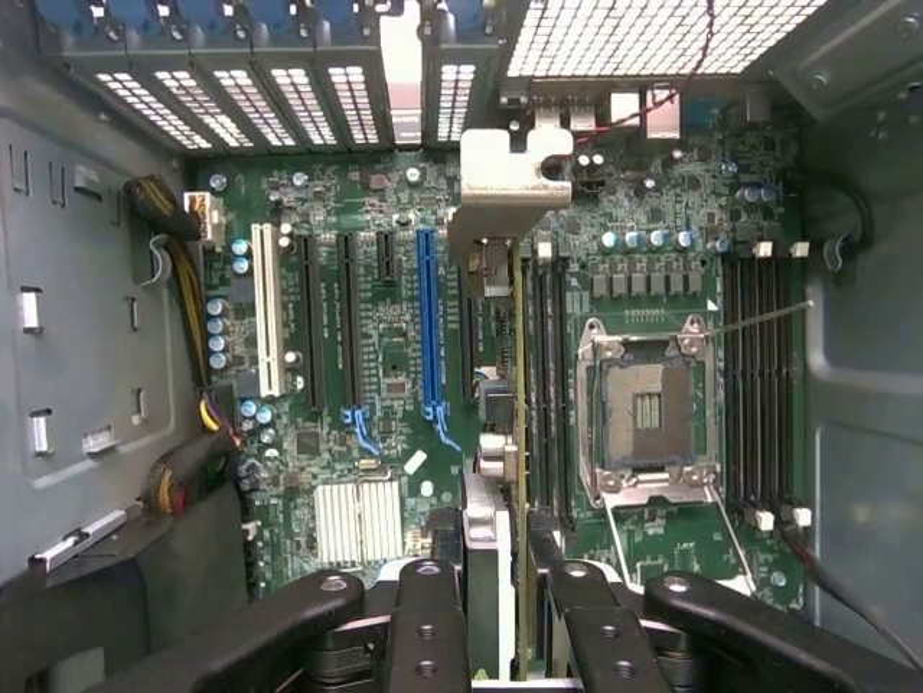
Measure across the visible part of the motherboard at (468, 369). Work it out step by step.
True span: about 31.7 cm
Edge pixels: (214, 379), (802, 357)
Span in pixels = sqrt((802 - 214)^2 + (379 - 357)^2) = 588 px
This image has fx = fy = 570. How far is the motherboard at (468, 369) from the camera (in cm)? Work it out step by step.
Depth = focal length * true span / span in pixels = 570 * 31.7 / 588 = 30.7 cm
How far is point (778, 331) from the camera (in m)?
0.310
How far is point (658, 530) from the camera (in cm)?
31.3
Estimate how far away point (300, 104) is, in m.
0.231
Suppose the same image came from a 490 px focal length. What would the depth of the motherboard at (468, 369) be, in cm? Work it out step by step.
Depth = focal length * true span / span in pixels = 490 * 31.7 / 588 = 26.4 cm
